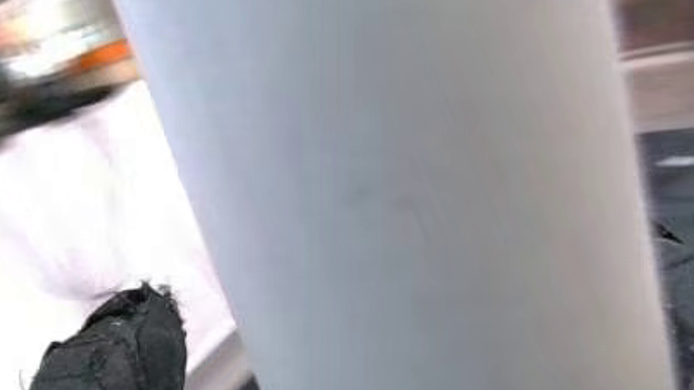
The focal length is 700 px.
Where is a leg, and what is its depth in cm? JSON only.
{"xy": [406, 237], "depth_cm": 5.5}
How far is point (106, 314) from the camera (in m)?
0.09
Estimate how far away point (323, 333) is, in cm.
6.1
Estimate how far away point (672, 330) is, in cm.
7.0
